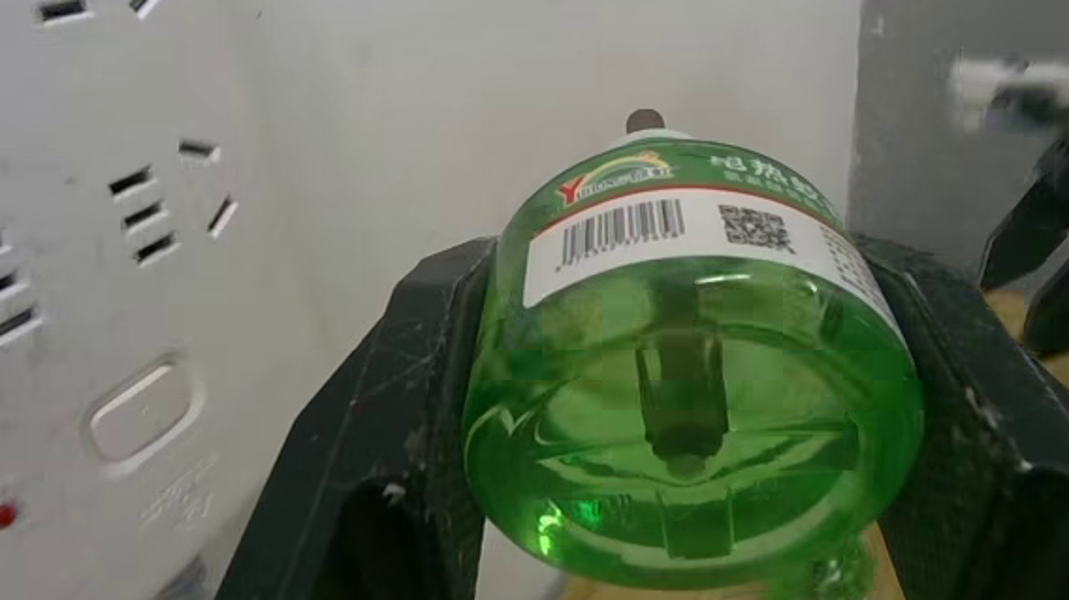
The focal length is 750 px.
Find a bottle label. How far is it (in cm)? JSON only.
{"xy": [670, 222], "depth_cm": 6.8}
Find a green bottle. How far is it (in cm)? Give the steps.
Pixel: (691, 407)
Edge pixels: (482, 325), (922, 413)
Span in the image = √((922 - 482)² + (413 - 325)²) = 449 px
Actual span ≈ 4.1 cm
Depth = focal length · actual span / span in the image = 750 · 4.1 / 449 = 6.8 cm
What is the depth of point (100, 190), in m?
0.123
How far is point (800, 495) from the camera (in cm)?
7.4
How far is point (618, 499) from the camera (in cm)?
7.4
